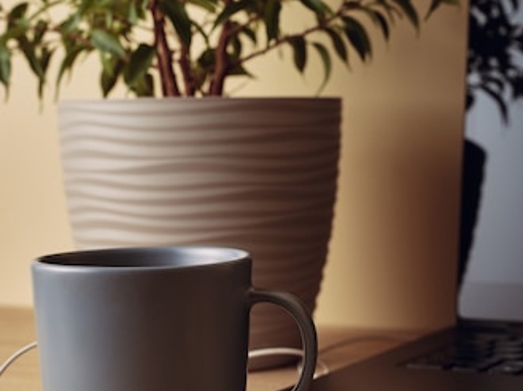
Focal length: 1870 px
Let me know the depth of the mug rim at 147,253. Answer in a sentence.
By my estimate, the mug rim at 147,253 is 77.4 cm from the camera.

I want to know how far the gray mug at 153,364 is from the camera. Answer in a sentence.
The camera sees the gray mug at 153,364 at a depth of 71.1 cm.

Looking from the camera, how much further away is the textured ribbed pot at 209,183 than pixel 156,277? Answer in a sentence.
Along the optical axis, the textured ribbed pot at 209,183 is offset behind pixel 156,277 by 21.2 cm.

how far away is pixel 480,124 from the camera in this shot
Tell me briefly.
Looking through the camera, pixel 480,124 is about 100.8 cm away.

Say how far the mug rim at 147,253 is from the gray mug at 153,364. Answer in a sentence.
The segment joining the mug rim at 147,253 and the gray mug at 153,364 has a length of 7.6 cm.

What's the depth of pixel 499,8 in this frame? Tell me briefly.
Pixel 499,8 is at a depth of 100.7 cm.

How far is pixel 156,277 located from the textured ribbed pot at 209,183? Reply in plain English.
Straight-line distance, pixel 156,277 to the textured ribbed pot at 209,183: 21.5 cm.

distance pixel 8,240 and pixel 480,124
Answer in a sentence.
A string stretched from pixel 8,240 to pixel 480,124 would measure 40.9 cm.

